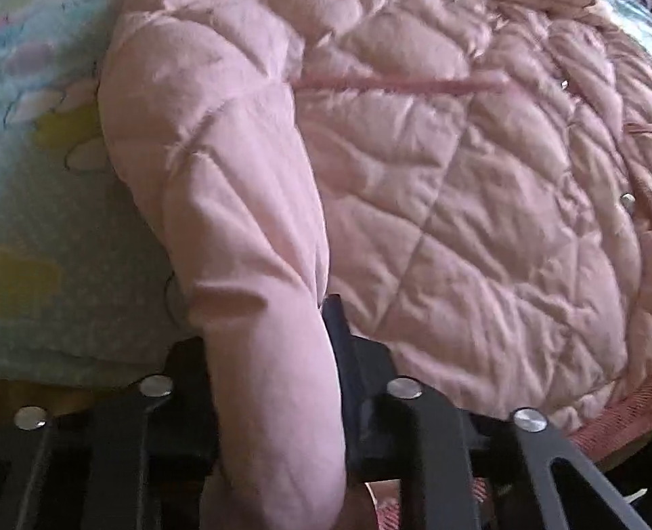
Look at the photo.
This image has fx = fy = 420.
[request] What's the z-distance of the spot at pixel (x=107, y=516) from the camera?
[reply] It's about 4.7 centimeters away.
[request] What's the z-distance of the spot at pixel (x=506, y=280) from the camera?
[reply] It's about 14.8 centimeters away.
[request] What's the z-distance of the spot at pixel (x=71, y=399) from the camera?
[reply] It's about 12.1 centimeters away.
[request] What's the z-distance of the spot at pixel (x=277, y=132) from the camera?
[reply] It's about 12.8 centimeters away.
[request] What's the z-distance of the spot at pixel (x=524, y=249) from the camera?
[reply] It's about 15.5 centimeters away.
[request] What's the z-distance of the spot at pixel (x=388, y=231) from the camera?
[reply] It's about 14.7 centimeters away.
[request] From this vantage point, how far off is the spot at pixel (x=594, y=235)?
[reply] Roughly 17.2 centimeters.
[request] What is the distance between the spot at pixel (x=277, y=132) and the spot at pixel (x=594, y=235), measured point to point?
[reply] 15.6 centimeters
